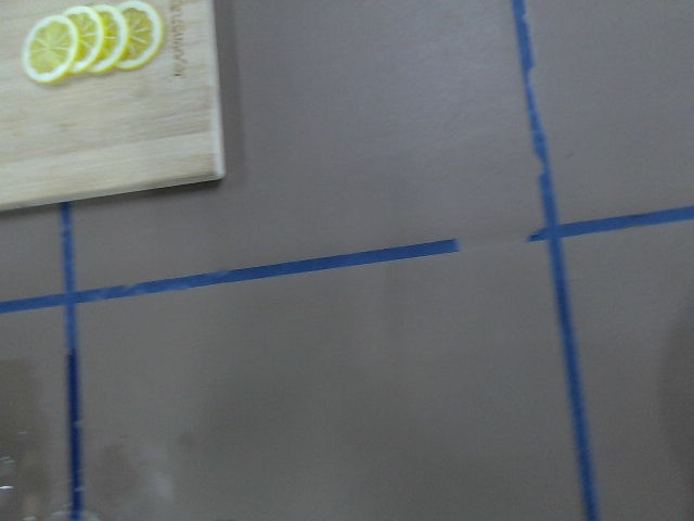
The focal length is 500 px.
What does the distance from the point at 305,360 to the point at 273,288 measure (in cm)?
6.3

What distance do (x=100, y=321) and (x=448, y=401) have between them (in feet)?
0.953

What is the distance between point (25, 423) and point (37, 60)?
0.308 meters

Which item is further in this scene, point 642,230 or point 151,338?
point 151,338

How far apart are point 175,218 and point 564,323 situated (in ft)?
1.057

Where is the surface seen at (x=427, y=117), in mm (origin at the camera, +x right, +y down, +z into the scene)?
(64, -114, 406)

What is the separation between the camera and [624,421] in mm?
366

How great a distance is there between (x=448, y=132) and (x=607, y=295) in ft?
0.571

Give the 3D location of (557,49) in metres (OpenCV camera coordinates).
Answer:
(0.167, -0.167, 0.399)

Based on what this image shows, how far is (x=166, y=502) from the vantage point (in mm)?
396

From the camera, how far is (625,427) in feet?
1.199

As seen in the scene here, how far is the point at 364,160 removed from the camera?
40.9 cm

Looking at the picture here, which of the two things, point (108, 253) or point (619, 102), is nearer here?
point (619, 102)

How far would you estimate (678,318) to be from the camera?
1.210 feet

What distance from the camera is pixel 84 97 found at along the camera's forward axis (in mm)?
424

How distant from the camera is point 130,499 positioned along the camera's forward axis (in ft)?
1.308

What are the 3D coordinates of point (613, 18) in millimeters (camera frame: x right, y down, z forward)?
(210, -191, 397)

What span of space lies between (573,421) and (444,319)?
11.9 centimetres

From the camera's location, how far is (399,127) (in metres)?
0.408

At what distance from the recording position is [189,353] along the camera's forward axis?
407 mm

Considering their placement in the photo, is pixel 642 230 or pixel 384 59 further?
pixel 384 59
